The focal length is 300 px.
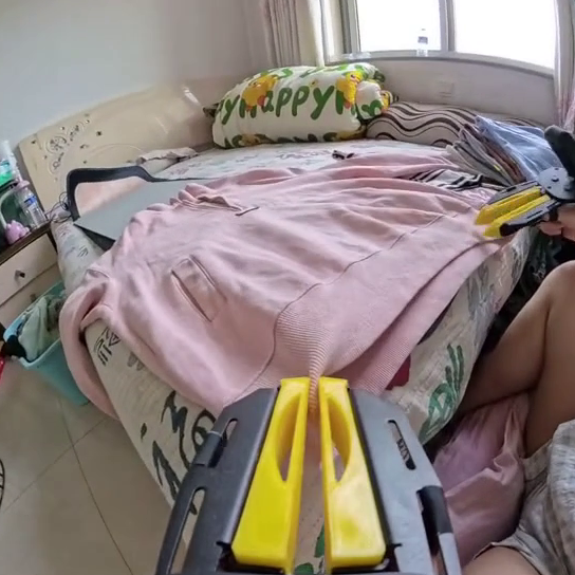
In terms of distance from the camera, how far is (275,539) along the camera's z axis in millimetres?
50

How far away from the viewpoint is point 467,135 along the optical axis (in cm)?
82.5

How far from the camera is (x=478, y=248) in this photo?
1.203 ft

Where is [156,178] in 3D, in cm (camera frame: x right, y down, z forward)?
(-68.4, -60.9, 150.1)

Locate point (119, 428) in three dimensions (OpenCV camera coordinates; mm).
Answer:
(-520, 388, 749)

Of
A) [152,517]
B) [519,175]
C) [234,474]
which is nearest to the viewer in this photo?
[234,474]

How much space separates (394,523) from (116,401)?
34.4cm

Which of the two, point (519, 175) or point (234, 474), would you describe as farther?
point (519, 175)

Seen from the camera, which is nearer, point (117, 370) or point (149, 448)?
point (149, 448)

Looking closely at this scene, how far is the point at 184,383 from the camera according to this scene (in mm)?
234

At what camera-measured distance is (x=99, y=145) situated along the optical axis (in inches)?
67.71

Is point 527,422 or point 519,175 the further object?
point 519,175

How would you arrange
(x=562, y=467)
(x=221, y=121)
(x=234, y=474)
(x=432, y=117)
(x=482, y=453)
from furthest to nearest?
(x=221, y=121), (x=432, y=117), (x=482, y=453), (x=562, y=467), (x=234, y=474)

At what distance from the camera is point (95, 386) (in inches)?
19.23

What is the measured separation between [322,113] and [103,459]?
175.1 cm

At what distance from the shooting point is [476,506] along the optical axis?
312 millimetres

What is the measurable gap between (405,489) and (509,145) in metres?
1.030

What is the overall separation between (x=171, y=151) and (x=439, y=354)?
1940 millimetres

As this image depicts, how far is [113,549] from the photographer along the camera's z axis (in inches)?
17.63

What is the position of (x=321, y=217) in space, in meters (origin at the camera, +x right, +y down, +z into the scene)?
(0.052, -0.113, 0.475)

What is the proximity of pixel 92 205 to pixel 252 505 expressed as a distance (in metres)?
1.650

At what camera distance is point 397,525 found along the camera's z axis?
0.165 ft

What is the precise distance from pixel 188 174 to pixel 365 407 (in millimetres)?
1489
